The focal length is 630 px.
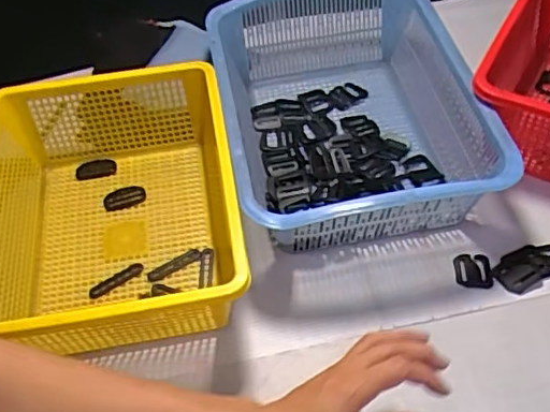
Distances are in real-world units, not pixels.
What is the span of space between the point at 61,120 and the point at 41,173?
65 millimetres

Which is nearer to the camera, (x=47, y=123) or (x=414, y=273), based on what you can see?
(x=414, y=273)

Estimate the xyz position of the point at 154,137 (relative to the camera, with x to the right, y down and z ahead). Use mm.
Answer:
(-138, -78, 724)

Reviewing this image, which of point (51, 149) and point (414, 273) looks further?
point (51, 149)

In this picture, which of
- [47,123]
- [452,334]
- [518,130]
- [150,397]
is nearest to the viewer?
[150,397]

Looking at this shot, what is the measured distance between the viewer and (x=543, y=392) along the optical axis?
20.97 inches

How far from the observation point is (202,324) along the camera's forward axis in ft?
1.884

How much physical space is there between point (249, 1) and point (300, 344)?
16.33 inches

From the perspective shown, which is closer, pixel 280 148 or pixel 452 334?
pixel 452 334

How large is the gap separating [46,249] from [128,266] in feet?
0.317

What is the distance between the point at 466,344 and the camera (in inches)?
22.00

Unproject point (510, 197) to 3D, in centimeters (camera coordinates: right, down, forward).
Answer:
(24.5, -0.8, 64.8)

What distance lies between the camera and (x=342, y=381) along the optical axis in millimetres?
431

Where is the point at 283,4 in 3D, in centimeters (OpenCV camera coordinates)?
(1.0, -25.3, 79.5)

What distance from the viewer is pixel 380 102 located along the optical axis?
764 mm

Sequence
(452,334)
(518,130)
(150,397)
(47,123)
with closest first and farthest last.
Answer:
(150,397) → (452,334) → (518,130) → (47,123)

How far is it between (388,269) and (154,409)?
0.292m

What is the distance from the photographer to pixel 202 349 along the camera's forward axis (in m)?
0.580

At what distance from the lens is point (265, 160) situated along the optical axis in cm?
71.2

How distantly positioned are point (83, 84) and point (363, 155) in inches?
12.52

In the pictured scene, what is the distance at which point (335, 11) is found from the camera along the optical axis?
0.821 metres

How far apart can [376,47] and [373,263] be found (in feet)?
1.087

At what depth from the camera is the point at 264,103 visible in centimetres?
77.1
